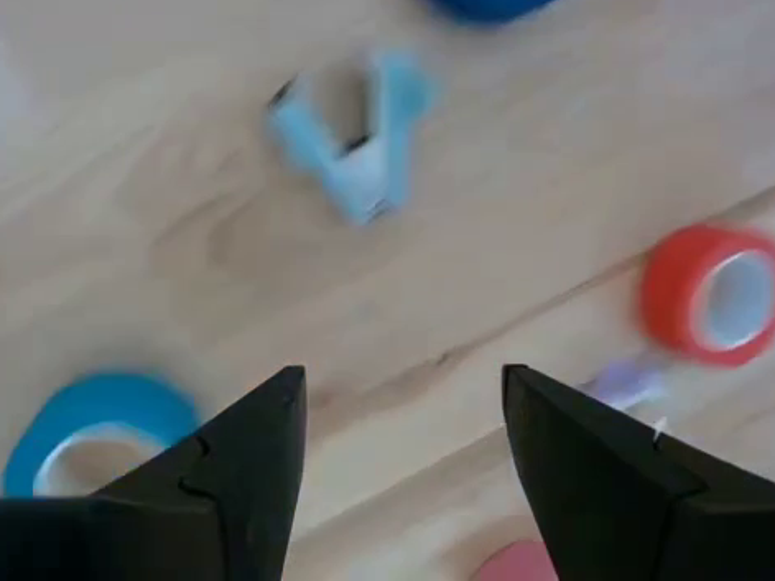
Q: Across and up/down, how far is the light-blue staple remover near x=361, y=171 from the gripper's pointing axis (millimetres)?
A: 8 millimetres left; 32 millimetres up
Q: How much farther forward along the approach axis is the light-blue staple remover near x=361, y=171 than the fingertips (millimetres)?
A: 82 millimetres
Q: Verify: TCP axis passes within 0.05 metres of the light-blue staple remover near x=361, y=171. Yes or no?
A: yes
